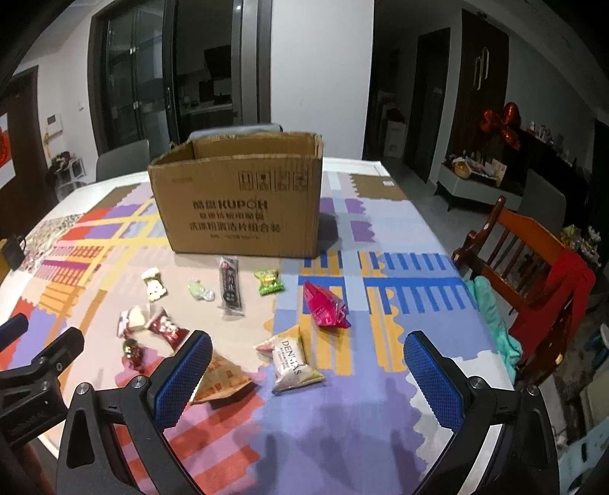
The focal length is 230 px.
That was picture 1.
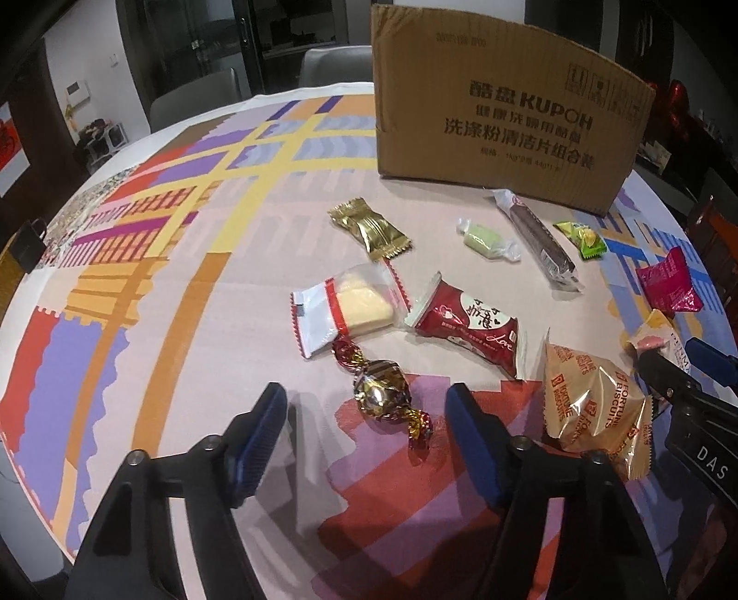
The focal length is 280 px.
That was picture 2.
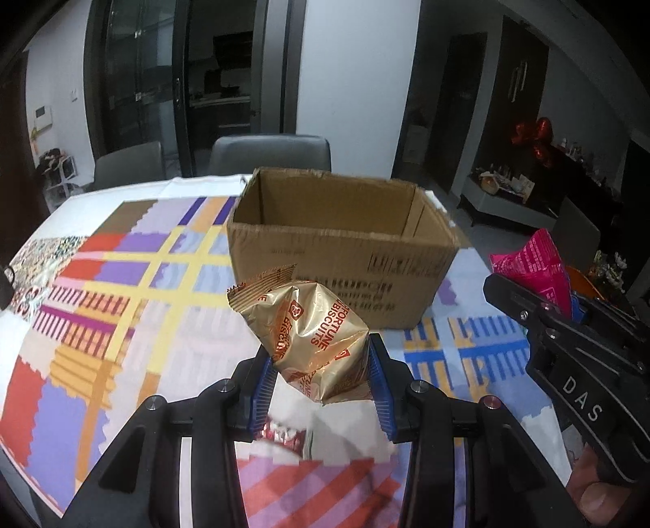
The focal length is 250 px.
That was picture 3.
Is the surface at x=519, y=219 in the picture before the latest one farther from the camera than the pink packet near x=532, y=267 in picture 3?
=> yes
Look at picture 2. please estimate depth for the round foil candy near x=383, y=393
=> 10.8 cm
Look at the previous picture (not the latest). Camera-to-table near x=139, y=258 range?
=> 20.1 cm
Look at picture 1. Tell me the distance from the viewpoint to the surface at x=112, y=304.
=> 25.6 cm
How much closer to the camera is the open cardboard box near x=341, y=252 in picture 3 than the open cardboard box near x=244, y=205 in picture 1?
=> 5.1 cm
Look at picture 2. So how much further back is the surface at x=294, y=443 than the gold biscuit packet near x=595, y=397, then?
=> 3.3 cm
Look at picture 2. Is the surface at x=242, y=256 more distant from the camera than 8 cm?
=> yes
